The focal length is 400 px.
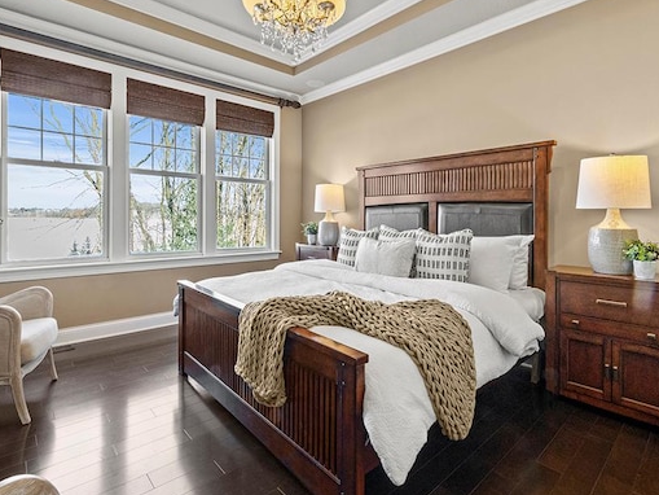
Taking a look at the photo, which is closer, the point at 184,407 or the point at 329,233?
the point at 184,407

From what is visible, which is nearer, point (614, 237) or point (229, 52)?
point (614, 237)

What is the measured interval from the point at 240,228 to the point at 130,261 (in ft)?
4.59

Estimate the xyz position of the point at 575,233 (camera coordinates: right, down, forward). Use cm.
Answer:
(185, -10, 295)

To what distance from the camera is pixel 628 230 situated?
242 centimetres

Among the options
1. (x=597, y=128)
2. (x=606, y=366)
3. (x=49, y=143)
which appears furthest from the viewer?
(x=49, y=143)

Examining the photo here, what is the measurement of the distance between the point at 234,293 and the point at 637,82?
301cm

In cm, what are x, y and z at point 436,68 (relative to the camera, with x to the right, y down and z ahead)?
(104, -173, 388)

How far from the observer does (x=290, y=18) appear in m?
2.27

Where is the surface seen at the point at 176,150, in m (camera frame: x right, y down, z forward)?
(-1.73, -1.08, 4.56)

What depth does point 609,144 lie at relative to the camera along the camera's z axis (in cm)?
277

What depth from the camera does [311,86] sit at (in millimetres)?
5076

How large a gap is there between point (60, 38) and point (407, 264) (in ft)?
12.0

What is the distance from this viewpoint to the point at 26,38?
11.5 feet

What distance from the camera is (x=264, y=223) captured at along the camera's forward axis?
17.6 feet

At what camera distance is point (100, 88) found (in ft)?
12.8

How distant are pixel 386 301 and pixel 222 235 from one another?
313 centimetres

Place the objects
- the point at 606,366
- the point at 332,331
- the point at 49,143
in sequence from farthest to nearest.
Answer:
1. the point at 49,143
2. the point at 606,366
3. the point at 332,331

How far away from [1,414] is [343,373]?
2.30 m

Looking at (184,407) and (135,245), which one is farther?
(135,245)

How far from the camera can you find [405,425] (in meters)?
1.42

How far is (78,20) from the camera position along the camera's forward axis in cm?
352

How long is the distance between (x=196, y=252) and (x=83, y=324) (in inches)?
53.6
